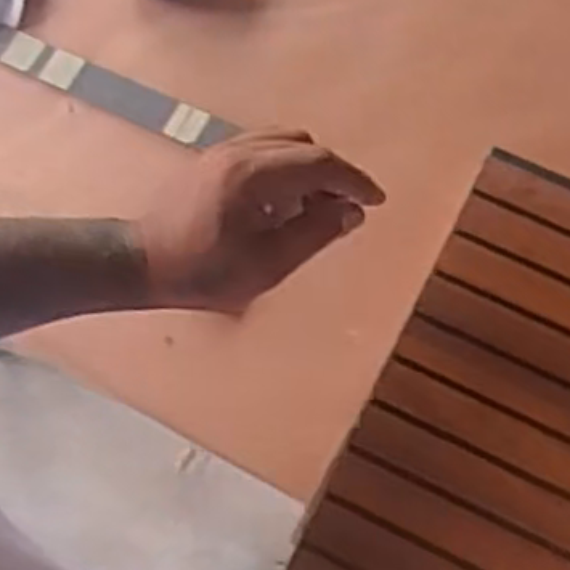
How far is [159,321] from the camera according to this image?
718 millimetres

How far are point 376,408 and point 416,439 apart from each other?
0.03m

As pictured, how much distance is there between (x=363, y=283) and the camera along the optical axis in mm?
709

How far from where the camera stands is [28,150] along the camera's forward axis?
2.537 ft

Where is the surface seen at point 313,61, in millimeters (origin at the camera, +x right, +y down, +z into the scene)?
(21, -163, 774)

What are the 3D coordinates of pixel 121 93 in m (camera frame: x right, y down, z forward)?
(-0.117, -0.139, 0.782)

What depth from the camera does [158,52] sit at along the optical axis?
31.60 inches

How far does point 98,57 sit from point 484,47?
28.9cm

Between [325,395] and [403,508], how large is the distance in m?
0.11

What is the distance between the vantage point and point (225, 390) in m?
0.72

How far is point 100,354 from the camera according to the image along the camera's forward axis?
0.72m

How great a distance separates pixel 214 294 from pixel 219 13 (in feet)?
0.96

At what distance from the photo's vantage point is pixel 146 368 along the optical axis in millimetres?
720

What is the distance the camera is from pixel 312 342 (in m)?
0.71

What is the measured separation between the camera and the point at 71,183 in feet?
2.48

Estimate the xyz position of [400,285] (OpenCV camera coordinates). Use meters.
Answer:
(0.077, 0.000, 0.707)

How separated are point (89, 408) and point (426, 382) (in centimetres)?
102.3

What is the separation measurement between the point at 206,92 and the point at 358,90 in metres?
0.11
